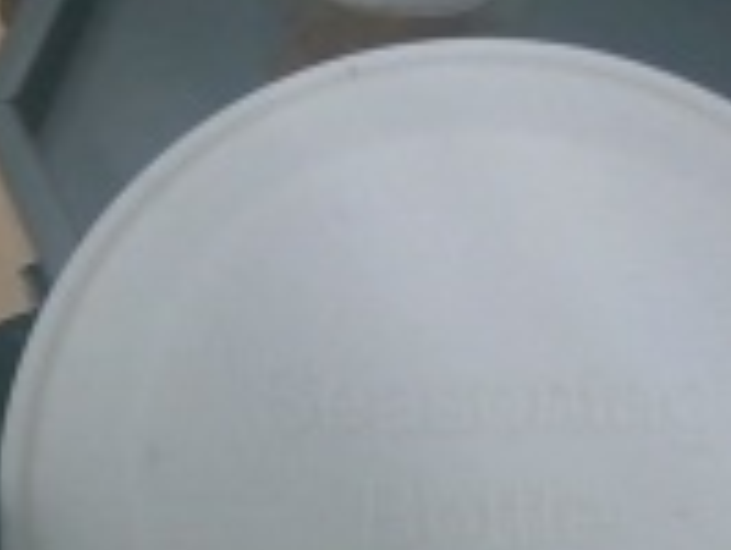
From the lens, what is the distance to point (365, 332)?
83 mm

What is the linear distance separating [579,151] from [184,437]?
0.035 meters

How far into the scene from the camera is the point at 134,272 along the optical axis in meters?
0.085

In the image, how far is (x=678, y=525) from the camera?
0.258 ft

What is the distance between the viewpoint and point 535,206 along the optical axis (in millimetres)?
87

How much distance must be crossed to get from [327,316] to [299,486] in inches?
0.48

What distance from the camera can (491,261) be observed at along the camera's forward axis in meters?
0.085

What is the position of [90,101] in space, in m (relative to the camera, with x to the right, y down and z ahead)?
(-0.083, -0.052, 0.362)

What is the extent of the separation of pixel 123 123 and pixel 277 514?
11.67 inches

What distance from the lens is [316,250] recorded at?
8.5 centimetres

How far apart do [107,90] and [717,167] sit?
11.82 inches

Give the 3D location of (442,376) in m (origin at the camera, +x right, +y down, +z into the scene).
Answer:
(0.005, 0.007, 0.082)

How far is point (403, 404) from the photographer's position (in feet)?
0.268

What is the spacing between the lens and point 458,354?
8.3 cm

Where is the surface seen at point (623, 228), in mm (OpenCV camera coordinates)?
(18, -3, 86)

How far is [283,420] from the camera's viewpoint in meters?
0.081
